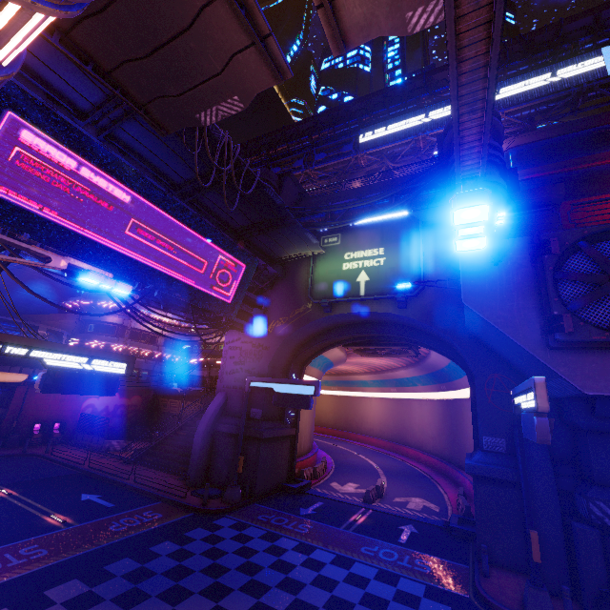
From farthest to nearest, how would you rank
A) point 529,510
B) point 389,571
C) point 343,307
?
point 343,307
point 389,571
point 529,510

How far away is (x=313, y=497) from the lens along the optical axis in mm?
20984

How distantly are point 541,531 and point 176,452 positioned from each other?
24.2 meters

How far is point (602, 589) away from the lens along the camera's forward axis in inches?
381

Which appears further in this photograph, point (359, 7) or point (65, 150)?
point (65, 150)

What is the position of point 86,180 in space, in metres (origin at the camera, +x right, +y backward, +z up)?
(-8.42, -11.74, 4.79)

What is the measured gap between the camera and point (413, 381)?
41.1 meters

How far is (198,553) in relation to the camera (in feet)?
40.8

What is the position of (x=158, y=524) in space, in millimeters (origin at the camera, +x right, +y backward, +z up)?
(-7030, -14656, -10557)

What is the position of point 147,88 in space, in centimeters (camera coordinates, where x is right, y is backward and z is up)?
(-364, -703, 500)

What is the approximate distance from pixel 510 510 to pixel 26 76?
2495 centimetres

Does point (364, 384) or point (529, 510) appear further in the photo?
point (364, 384)

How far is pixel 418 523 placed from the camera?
17859 mm

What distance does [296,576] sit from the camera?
37.6 ft

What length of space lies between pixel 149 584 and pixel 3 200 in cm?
1361

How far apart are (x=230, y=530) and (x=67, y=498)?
9.64 metres

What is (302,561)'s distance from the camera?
12.5m

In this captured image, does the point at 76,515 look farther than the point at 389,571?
Yes

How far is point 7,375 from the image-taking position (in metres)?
4.83

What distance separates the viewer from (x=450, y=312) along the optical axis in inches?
695

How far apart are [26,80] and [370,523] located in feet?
80.7

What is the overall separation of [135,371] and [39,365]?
33.8 ft

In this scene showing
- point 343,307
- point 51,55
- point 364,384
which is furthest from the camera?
point 364,384
